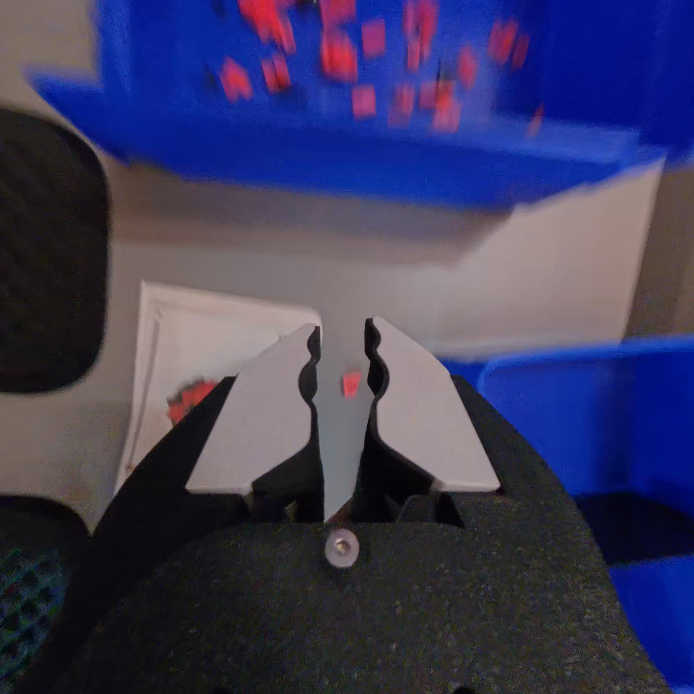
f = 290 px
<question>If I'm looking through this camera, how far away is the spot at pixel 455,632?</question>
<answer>The spot at pixel 455,632 appears at a camera distance of 0.041 m.</answer>
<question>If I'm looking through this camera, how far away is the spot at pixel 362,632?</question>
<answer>The spot at pixel 362,632 appears at a camera distance of 0.041 m.</answer>
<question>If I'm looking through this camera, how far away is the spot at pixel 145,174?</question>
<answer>The spot at pixel 145,174 appears at a camera distance of 0.207 m.</answer>
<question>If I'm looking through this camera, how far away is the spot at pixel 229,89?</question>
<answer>The spot at pixel 229,89 appears at a camera distance of 0.201 m.</answer>
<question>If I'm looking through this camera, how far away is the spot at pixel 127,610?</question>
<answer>The spot at pixel 127,610 appears at a camera distance of 0.043 m.</answer>
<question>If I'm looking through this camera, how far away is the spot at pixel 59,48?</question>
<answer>The spot at pixel 59,48 appears at a camera distance of 0.192 m.</answer>
